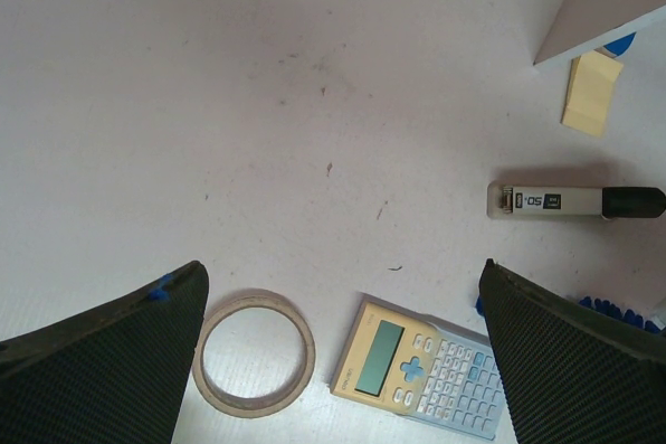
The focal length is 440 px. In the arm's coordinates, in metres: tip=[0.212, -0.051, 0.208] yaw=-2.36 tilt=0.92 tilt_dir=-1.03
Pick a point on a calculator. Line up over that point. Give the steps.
Calculator: pixel (426, 372)
Going straight down, the gripper lands at: (264, 243)
Error right in the picture ≈ 0.132 m
Error up in the picture ≈ -0.108 m
Picture right, in the arm's axes = (cos(yaw), sin(yaw)) = (cos(-2.36), sin(-2.36)) = (-0.710, -0.704)
Picture up, in the arm's axes = (-sin(yaw), cos(yaw)) = (0.704, -0.710)
Move = error right × picture right + error up × picture up = 0.132 × (-0.710, -0.704) + (-0.108) × (0.704, -0.710) = (-0.170, -0.016) m
Target = tip + move = (0.212, -0.051) + (-0.170, -0.016) = (0.042, -0.067) m
Distance to move = √((-0.170)² + (-0.016)²) = 0.171 m
Already lined up (within 0.02 m)? 0.171 ≥ 0.02, so no
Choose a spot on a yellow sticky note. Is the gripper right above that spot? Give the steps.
Yellow sticky note: pixel (595, 71)
Going straight down, the gripper lands at: (264, 243)
Error right in the picture ≈ 0.313 m
Error up in the picture ≈ 0.164 m
Picture right, in the arm's axes = (cos(yaw), sin(yaw)) = (cos(-2.36), sin(-2.36)) = (-0.710, -0.704)
Picture up, in the arm's axes = (-sin(yaw), cos(yaw)) = (0.704, -0.710)
Move = error right × picture right + error up × picture up = 0.313 × (-0.710, -0.704) + 0.164 × (0.704, -0.710) = (-0.107, -0.337) m
Target = tip + move = (0.212, -0.051) + (-0.107, -0.337) = (0.105, -0.388) m
Distance to move = √((-0.107)² + (-0.337)²) = 0.354 m
Lined up (within 0.02 m)? 0.354 ≥ 0.02, so no
